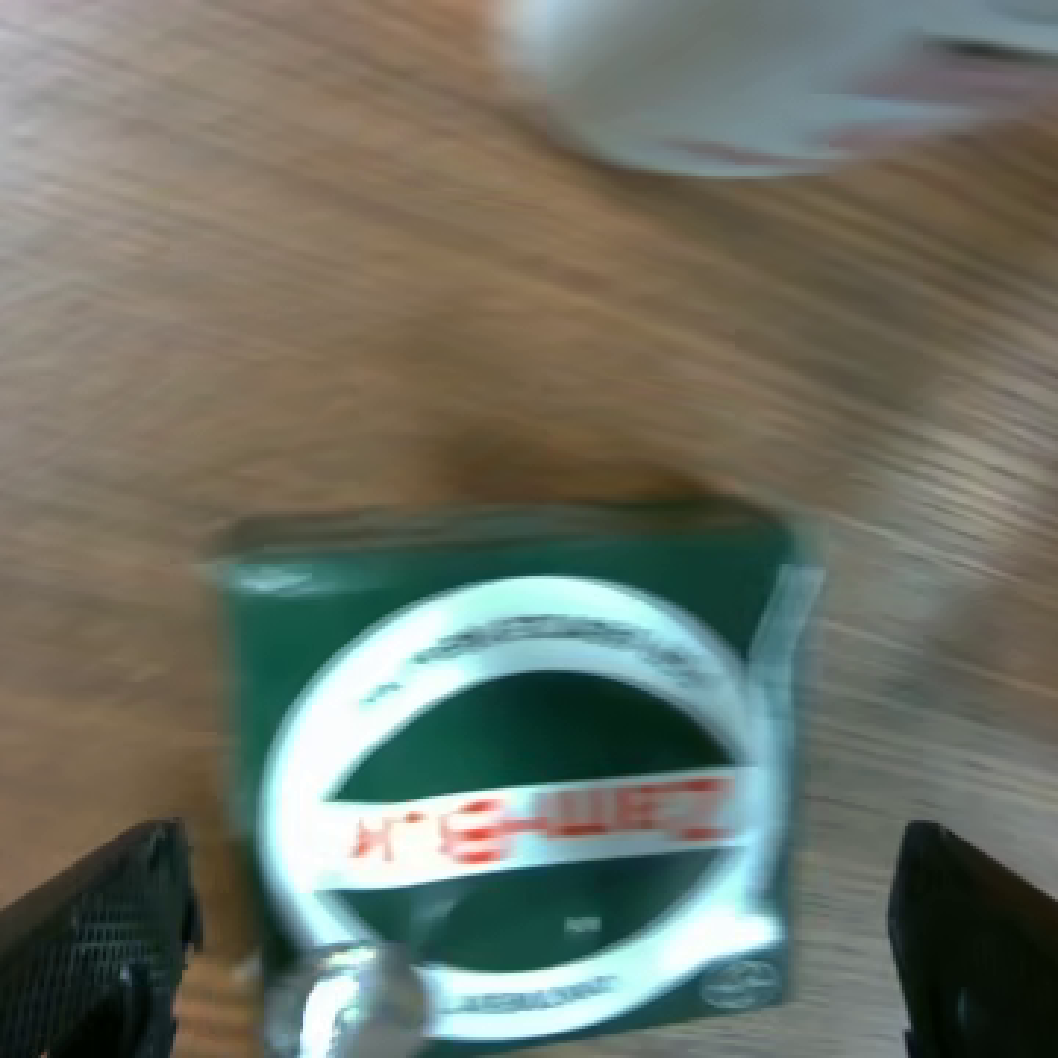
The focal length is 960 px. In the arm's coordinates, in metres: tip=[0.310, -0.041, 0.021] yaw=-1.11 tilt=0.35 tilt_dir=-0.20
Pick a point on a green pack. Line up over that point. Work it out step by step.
Green pack: pixel (509, 792)
Spot straight below the gripper: (524, 824)
Error right in the picture: about -0.002 m
Error up in the picture: about 0.003 m
Picture right, in the arm's axes = (cos(yaw), sin(yaw)) = (cos(-1.11), sin(-1.11)) = (0.445, -0.896)
Picture up, in the arm's axes = (-sin(yaw), cos(yaw)) = (0.896, 0.445)
Move = error right * picture right + error up * picture up = -0.002 * (0.445, -0.896) + 0.003 * (0.896, 0.445) = (0.002, 0.003) m
Goal = tip + move = (0.310, -0.041) + (0.002, 0.003) = (0.312, -0.038) m
Length of the move = sqrt(0.002^2 + 0.003^2) = 0.004 m
Lined up before the move (within 0.02 m)? 0.004 < 0.02, so yes
